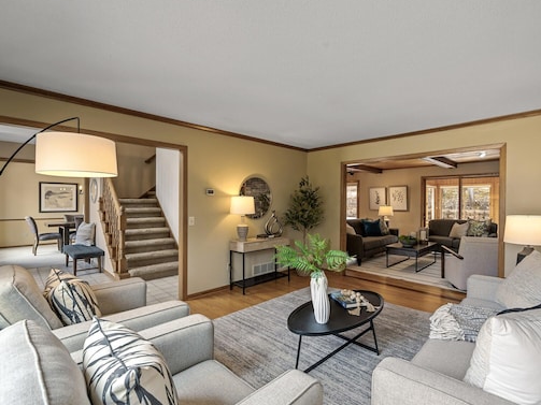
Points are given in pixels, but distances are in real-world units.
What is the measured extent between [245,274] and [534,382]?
13.1ft

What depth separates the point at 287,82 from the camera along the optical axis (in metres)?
2.53

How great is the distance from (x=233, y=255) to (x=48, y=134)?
3.09 meters

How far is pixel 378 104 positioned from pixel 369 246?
12.2 ft

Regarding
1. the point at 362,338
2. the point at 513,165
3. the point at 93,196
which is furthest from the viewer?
the point at 93,196

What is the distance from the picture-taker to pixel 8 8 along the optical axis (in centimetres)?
170

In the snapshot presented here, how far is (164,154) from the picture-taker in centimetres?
594

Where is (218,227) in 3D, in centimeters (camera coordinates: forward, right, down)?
(437, -74, 37)

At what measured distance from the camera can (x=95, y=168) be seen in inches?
72.3

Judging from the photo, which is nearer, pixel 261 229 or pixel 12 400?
pixel 12 400

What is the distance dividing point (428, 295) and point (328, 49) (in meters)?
3.53

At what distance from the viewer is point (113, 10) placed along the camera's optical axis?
1.66 metres

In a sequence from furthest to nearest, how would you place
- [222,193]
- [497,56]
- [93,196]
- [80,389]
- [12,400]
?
[93,196], [222,193], [497,56], [80,389], [12,400]

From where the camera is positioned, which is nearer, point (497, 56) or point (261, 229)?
point (497, 56)

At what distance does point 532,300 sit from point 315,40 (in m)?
2.20

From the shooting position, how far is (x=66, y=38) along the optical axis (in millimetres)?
1982

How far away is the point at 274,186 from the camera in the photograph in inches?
199

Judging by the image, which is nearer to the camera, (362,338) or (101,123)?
(362,338)

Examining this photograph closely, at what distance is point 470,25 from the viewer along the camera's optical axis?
1.62 meters

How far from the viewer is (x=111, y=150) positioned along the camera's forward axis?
1977 millimetres

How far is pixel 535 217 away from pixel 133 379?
3402 millimetres

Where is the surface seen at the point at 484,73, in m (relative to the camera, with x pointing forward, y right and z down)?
(2.22, 1.72, -1.04)

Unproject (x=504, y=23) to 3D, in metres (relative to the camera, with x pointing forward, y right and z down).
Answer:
(1.58, 1.35, -1.03)
